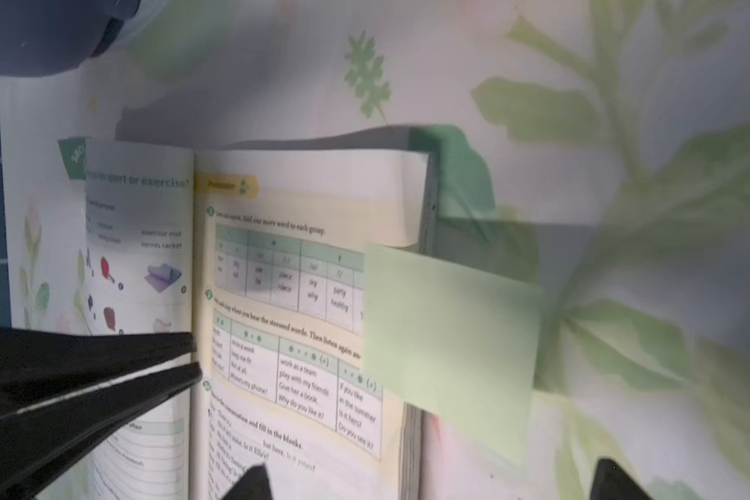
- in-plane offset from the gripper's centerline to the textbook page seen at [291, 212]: Left: 6.0 centimetres / up: 0.1 centimetres
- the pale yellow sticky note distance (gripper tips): 6.4 centimetres
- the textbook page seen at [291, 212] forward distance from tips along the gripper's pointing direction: 12.3 centimetres
